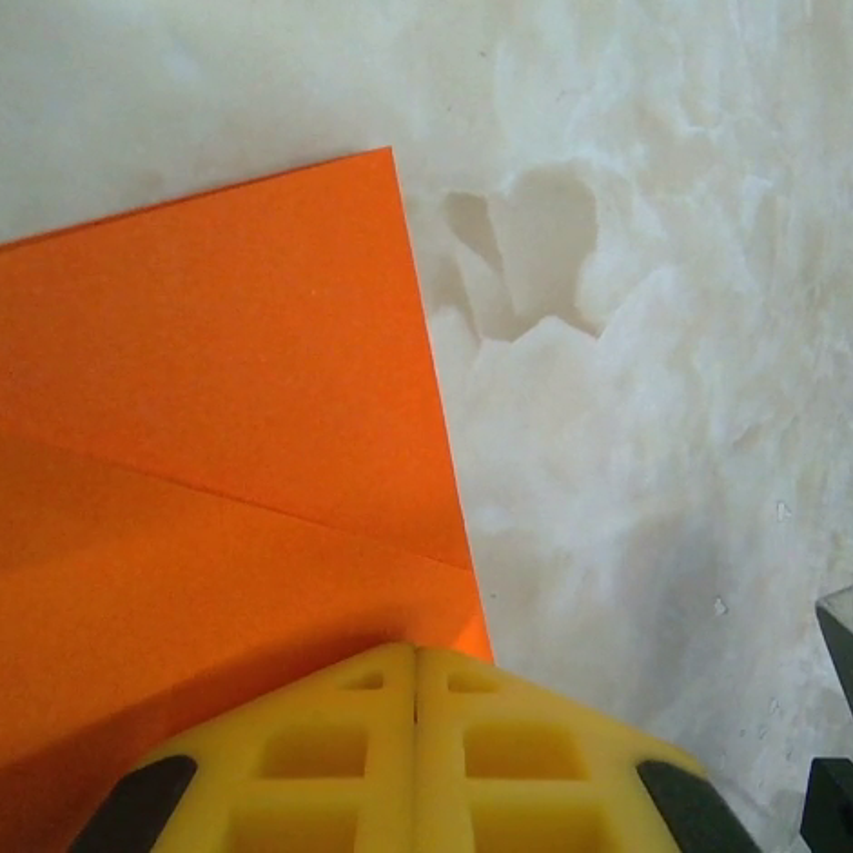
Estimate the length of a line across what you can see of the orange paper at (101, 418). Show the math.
Actual span ~ 4.8 cm
Edge pixels: (64, 233), (165, 736)
Span in the image = sqrt((165 - 64)**2 + (736 - 233)**2) = 513 px
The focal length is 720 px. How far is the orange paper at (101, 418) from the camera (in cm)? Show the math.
Depth = focal length * actual span / span in the image = 720 * 4.8 / 513 = 6.7 cm
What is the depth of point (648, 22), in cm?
12.8
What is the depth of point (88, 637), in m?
0.063
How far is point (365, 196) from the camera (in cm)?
8.1
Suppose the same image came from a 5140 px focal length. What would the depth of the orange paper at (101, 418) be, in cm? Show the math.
Depth = focal length * actual span / span in the image = 5140 * 4.8 / 513 = 48.1 cm
